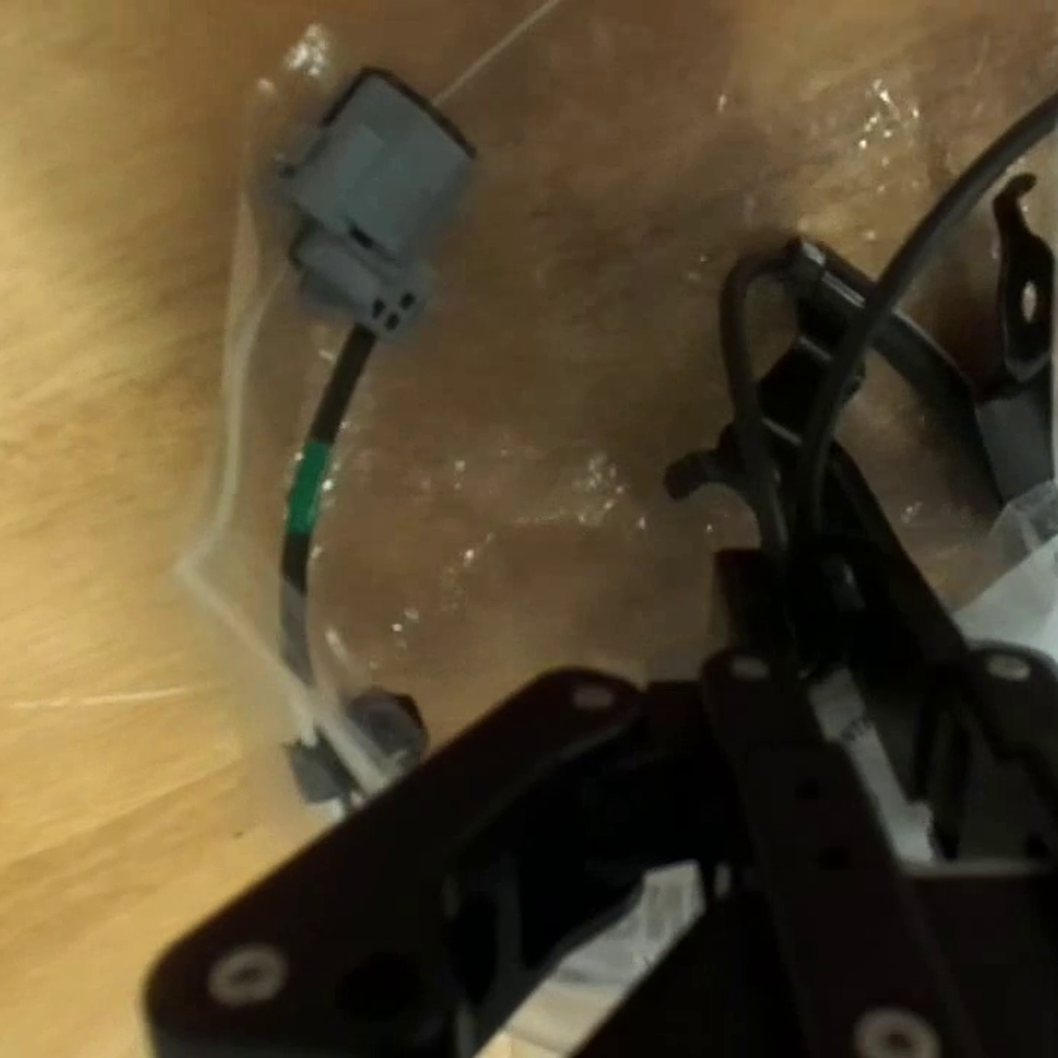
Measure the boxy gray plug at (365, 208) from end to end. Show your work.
Real size ≈ 3.6 cm
Endpoints: (318, 306), (420, 97)
Size in pixels = √((420 − 318)² + (306 − 97)²) = 233 px
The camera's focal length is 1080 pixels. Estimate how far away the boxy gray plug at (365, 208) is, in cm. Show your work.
Depth = focal length × real size ÷ size in pixels = 1080 × 3.6 ÷ 233 = 16.7 cm
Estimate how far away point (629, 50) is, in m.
0.172
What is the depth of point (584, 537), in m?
0.207
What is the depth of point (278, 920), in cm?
8.6
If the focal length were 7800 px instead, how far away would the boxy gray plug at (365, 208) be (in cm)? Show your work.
Depth = focal length × real size ÷ size in pixels = 7800 × 3.6 ÷ 233 = 120.5 cm
